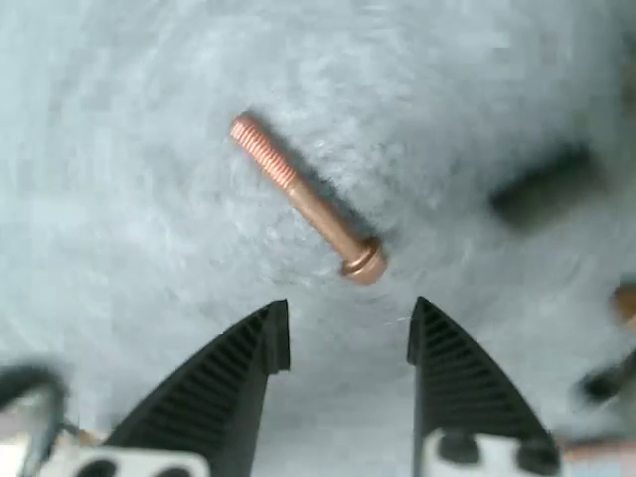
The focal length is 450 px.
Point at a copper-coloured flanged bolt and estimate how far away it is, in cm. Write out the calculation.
Position in the image: (363, 255)
Endpoints: (231, 128), (379, 276)
Size in the image = sqrt((379 - 231)^2 + (276 - 128)^2) = 209 px
True size: about 7.9 cm
Depth = focal length * true size / size in the image = 450 * 7.9 / 209 = 17.0 cm
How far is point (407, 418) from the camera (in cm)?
22.4
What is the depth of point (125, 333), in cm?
20.5
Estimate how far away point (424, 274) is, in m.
0.183
